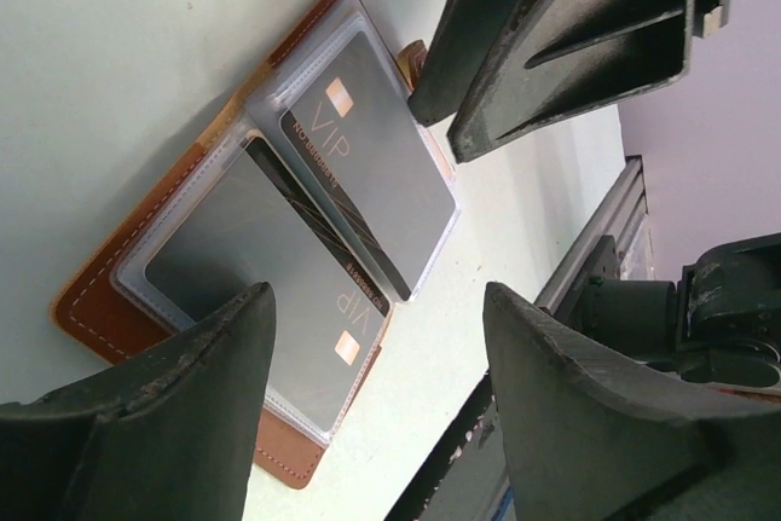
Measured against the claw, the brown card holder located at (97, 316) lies left.
